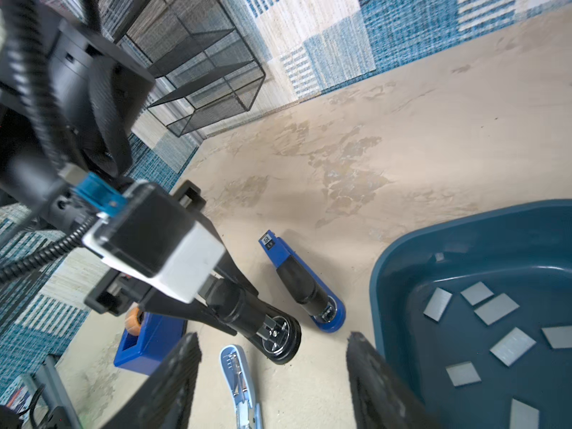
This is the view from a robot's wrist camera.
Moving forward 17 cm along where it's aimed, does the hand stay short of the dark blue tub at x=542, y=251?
no

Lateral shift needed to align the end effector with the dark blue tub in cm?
20.6 cm to the right

